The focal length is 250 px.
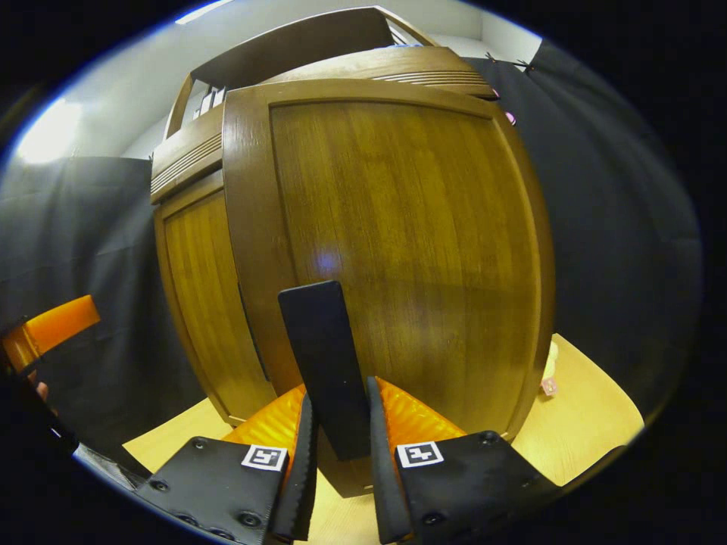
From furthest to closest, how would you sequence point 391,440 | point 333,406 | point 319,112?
point 319,112, point 333,406, point 391,440

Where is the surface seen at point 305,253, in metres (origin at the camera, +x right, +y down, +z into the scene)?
(-0.034, -0.013, 0.140)

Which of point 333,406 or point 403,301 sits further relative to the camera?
point 403,301

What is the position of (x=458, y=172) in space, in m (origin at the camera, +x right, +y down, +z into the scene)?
(0.074, -0.086, 0.161)

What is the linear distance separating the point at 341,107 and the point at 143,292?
36.40 inches

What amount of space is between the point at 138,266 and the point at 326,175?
2.987ft

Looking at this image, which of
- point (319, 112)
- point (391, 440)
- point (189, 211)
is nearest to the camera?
point (391, 440)

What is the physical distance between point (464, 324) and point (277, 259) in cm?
14.3

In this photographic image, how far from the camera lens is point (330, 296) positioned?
4.14 inches

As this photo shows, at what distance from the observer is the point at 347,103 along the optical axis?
0.138 metres

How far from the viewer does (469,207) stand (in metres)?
0.165

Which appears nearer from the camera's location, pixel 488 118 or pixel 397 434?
pixel 397 434

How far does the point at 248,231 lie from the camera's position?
0.124 metres

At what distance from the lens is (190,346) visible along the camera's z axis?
30.3 centimetres

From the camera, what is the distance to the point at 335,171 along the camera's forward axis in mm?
141

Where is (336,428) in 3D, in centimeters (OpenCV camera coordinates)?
(-1.2, 9.1, 10.1)

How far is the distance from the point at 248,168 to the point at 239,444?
0.526 feet

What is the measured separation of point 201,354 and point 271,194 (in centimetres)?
32.9

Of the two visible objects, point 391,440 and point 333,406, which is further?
point 333,406

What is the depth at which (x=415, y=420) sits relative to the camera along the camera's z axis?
8.8 cm

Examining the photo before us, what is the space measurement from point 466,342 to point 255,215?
18.1 cm

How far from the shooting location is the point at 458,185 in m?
0.162

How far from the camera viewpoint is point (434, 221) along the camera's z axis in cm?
15.9
